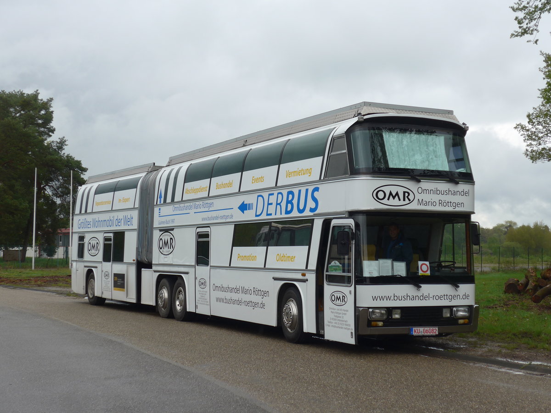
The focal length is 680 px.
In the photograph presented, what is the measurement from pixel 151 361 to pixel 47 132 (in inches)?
2442

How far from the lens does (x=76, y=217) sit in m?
23.7

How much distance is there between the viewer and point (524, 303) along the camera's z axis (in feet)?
59.7

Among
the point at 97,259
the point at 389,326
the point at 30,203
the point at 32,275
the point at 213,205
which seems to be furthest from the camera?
the point at 30,203

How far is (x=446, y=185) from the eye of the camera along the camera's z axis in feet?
36.7

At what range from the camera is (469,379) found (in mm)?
8578

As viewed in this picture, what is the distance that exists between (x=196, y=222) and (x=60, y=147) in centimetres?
5835

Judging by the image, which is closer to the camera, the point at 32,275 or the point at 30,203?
the point at 32,275

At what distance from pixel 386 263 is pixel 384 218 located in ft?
2.38

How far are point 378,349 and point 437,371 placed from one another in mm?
2537

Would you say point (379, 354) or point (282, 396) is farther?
point (379, 354)

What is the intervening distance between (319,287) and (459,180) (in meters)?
2.97

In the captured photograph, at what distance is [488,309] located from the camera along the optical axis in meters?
17.3

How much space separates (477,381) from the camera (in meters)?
8.45

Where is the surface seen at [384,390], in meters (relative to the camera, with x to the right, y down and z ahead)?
(1.27, 2.13, 7.86)

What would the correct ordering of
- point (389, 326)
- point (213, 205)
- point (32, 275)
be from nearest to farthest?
1. point (389, 326)
2. point (213, 205)
3. point (32, 275)

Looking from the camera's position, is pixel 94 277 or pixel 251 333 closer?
pixel 251 333

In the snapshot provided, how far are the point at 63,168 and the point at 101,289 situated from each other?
47188mm

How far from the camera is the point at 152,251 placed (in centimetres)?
1847

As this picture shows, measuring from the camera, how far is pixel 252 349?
1154 cm

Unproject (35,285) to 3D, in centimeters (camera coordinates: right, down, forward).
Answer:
(-1253, 411, 3538)

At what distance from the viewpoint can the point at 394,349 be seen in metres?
11.7

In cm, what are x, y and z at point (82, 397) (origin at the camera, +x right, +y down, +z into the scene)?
(-213, 211, 748)
